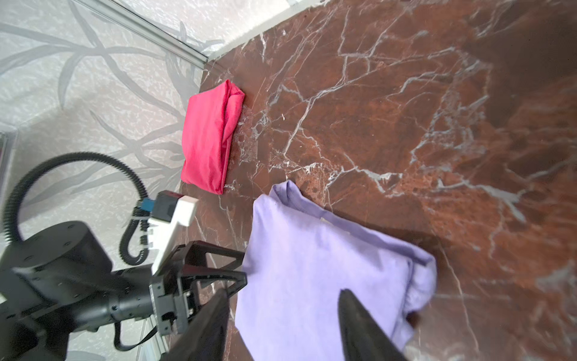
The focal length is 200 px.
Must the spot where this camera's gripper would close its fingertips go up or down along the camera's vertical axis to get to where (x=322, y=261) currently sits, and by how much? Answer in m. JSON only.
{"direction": "down", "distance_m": 0.027}

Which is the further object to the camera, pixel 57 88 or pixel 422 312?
pixel 57 88

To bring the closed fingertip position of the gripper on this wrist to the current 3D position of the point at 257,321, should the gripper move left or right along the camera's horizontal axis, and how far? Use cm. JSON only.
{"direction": "left", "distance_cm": 2.9}

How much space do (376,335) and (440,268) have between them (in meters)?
0.13

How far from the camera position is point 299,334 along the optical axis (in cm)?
21.9

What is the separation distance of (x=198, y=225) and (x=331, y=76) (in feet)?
1.34

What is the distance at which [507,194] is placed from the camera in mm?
139

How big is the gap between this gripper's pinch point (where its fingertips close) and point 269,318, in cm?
18.3

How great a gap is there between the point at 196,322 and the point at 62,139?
0.66 meters

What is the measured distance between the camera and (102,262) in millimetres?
225

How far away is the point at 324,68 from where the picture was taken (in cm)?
27.0

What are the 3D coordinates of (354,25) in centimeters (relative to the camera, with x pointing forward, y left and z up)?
(24.4, -8.8, 17.6)

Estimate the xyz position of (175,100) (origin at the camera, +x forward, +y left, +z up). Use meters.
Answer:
(0.626, 0.327, 0.234)

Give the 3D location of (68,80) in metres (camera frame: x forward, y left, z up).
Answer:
(0.478, 0.500, 0.223)

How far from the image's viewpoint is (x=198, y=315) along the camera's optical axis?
76mm

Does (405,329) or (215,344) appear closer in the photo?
(215,344)

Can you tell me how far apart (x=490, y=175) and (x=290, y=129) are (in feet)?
0.71

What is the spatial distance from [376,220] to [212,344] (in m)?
0.17

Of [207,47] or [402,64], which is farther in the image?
[207,47]

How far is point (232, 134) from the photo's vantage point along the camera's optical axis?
416 mm

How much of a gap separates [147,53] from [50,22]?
0.587ft

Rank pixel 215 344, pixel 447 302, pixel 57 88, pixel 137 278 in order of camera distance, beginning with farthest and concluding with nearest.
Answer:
pixel 57 88 → pixel 137 278 → pixel 447 302 → pixel 215 344

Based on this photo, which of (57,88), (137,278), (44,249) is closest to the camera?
(44,249)

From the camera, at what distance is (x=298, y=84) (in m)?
0.30

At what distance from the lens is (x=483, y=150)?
5.91 inches

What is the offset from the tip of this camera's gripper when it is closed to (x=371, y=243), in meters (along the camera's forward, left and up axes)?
(0.094, -0.084, -0.003)

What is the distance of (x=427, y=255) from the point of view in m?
0.15
